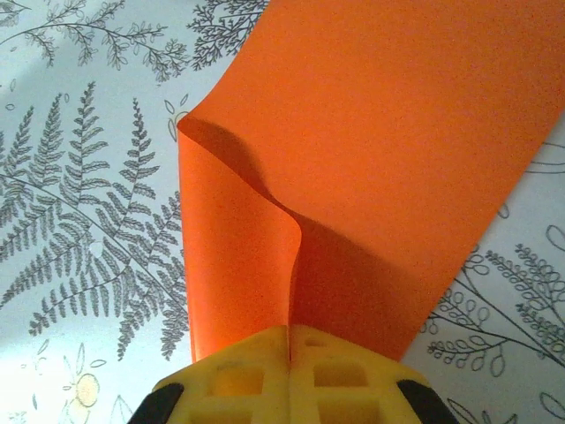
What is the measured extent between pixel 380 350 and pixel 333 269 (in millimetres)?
23

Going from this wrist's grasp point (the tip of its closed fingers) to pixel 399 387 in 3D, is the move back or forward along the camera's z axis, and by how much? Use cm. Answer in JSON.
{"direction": "back", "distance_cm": 3.3}

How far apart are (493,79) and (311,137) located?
51 millimetres

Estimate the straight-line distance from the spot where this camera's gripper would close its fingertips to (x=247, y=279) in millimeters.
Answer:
21

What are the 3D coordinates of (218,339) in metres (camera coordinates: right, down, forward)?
(-0.019, 0.037, 0.101)

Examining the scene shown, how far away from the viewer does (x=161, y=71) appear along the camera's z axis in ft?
0.448

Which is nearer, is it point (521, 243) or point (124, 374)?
point (521, 243)

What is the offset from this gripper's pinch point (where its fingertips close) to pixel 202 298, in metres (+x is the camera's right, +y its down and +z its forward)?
(-0.026, -0.009, 0.011)

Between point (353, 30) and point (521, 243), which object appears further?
point (353, 30)

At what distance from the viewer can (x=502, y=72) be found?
0.089m

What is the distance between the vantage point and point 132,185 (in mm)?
129

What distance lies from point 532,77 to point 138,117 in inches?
5.15

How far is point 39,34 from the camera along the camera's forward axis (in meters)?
0.172

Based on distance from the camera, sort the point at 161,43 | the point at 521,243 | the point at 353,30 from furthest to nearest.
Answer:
the point at 161,43 > the point at 353,30 > the point at 521,243

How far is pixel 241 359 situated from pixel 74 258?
3.73 inches

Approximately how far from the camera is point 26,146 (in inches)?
6.17

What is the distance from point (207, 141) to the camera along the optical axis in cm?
11.7

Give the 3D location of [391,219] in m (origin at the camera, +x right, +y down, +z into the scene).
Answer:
(0.028, 0.002, 0.091)

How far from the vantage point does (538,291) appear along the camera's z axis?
3.13 inches

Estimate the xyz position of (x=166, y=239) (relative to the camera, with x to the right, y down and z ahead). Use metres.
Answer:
(-0.041, 0.010, 0.119)

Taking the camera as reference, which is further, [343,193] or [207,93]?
[207,93]

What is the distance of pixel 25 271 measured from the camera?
0.460 ft

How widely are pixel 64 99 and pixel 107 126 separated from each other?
0.034 metres

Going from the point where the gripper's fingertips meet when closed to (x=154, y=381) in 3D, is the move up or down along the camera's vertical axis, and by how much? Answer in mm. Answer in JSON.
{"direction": "down", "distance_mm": 19}

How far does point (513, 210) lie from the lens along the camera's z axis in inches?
3.33

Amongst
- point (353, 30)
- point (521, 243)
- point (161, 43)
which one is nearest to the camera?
point (521, 243)

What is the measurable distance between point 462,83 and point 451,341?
0.220ft
